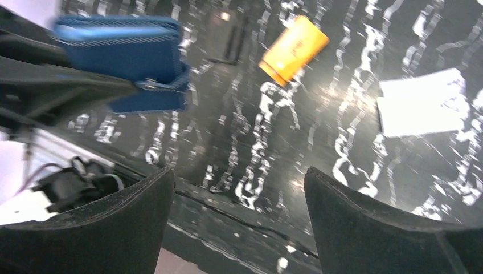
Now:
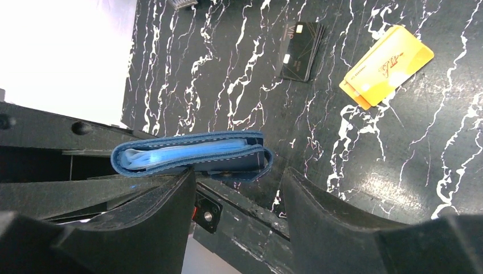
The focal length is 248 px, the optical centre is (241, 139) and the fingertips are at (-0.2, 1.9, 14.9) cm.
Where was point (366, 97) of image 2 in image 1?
[280, 73]
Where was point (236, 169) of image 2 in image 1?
[159, 78]
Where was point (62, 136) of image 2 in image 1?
out of view
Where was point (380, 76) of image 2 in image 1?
[291, 56]
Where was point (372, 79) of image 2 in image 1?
[284, 59]
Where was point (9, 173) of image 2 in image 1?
out of view
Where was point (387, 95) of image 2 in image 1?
[296, 72]
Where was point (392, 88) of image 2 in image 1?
[300, 66]
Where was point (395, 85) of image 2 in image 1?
[302, 63]
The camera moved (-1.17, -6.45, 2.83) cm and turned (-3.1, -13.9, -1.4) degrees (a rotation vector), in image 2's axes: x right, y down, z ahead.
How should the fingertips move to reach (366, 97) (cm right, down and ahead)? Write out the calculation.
Same point in image 1: (280, 73)
Lens distortion: small
With the camera's turn undone = (280, 73) rotated by (3.1, 13.9, 1.4) degrees = (349, 55)
Parallax in y = 55 - 97 = -42 px
Pixels from centre = 55 - 139 = -84 px
Depth = (focal length * move down - pixels from centre * move ahead) / parallax = (248 * (-6.45) - (-84) * 2.83) / (-42) = (-1599.6 - (-237.72)) / (-42) = -1361.88 / (-42) = 32.4 cm
Right of the camera = (x - centre x) * depth / focal length = (366 - 241) * 32.4 / 248 = 16.3 cm
Down from the camera = (y - centre y) * depth / focal length = (97 - 139) * 32.4 / 248 = -5.5 cm
From the fingertips = (right, down, depth) - fingertips = (16.3, -5.5, 32.4) - (-0.2, 1.9, 14.9) = (16.5, -7.4, 17.5) cm
Between the fingers? no
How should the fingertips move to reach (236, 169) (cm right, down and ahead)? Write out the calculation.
Same point in image 1: (159, 78)
Lens distortion: small
With the camera's turn undone = (159, 78) rotated by (3.1, 13.9, 1.4) degrees = (223, 66)
Parallax in y = 66 - 169 = -103 px
Pixels from centre = 66 - 139 = -73 px
Depth = (focal length * move down - pixels from centre * move ahead) / parallax = (248 * (-6.45) - (-73) * 2.83) / (-103) = (-1599.6 - (-206.59)) / (-103) = -1393.01 / (-103) = 13.5 cm
Right of the camera = (x - centre x) * depth / focal length = (236 - 241) * 13.5 / 248 = -0.3 cm
Down from the camera = (y - centre y) * depth / focal length = (169 - 139) * 13.5 / 248 = 1.6 cm
From the fingertips = (right, down, depth) - fingertips = (-0.3, 1.6, 13.5) - (-0.2, 1.9, 14.9) = (-0.1, -0.3, -1.4) cm
Between the fingers? maybe
